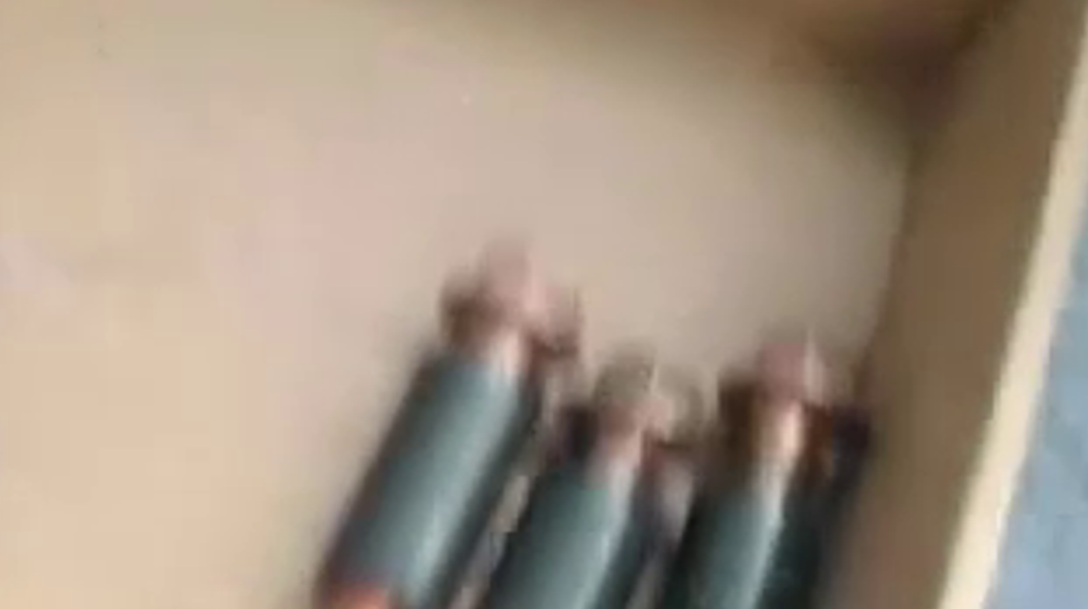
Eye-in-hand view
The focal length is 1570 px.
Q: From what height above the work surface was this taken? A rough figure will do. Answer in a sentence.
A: The lens's height over the work surface is 20 centimeters.
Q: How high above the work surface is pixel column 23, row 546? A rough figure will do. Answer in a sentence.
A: Relative to the work surface, the height of pixel column 23, row 546 is 0 centimeters.
